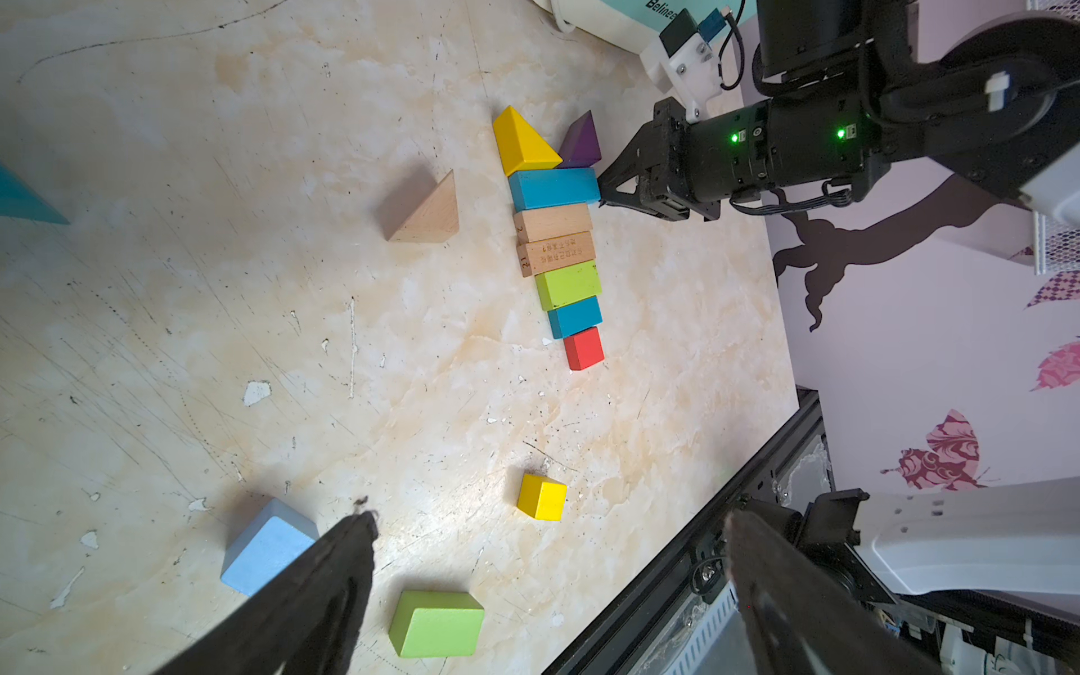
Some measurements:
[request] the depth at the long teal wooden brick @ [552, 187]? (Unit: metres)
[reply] 0.321
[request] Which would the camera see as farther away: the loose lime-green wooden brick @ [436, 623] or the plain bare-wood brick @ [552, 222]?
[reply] plain bare-wood brick
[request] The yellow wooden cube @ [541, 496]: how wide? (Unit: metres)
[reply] 0.035
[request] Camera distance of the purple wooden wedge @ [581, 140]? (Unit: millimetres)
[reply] 330
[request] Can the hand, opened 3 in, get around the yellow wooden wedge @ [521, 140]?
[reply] Yes
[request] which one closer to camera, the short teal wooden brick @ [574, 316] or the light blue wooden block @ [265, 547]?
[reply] light blue wooden block
